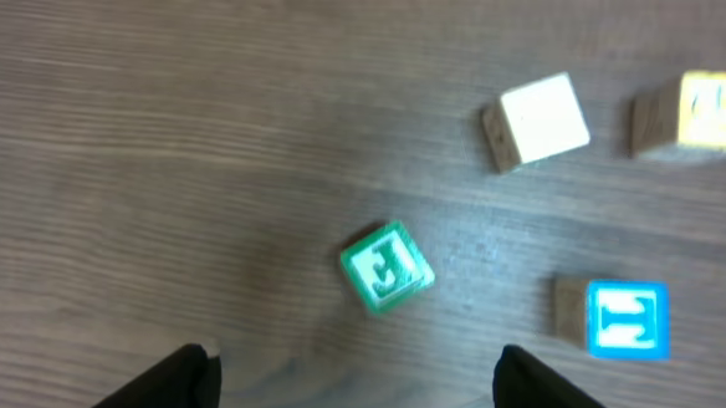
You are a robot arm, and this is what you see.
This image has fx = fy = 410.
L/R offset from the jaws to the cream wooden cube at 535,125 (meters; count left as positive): -0.081
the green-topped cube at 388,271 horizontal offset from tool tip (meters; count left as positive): -0.020
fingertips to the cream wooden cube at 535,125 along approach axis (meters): 0.099
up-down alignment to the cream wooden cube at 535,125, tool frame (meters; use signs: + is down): -0.036
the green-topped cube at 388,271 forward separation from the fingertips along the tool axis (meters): 0.073
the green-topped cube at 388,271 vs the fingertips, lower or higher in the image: higher
